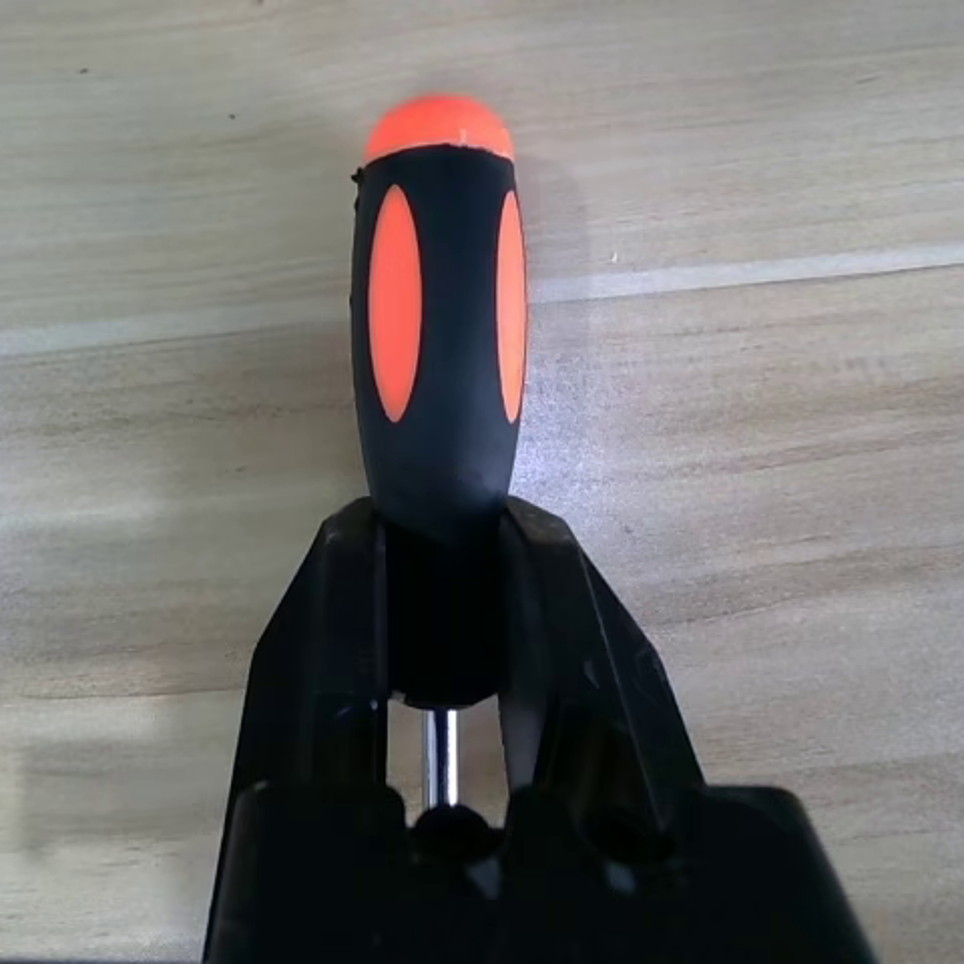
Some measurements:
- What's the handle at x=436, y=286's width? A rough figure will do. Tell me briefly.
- About 2 centimetres across.
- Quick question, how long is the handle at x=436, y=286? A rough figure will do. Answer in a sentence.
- I'd say 6 centimetres.
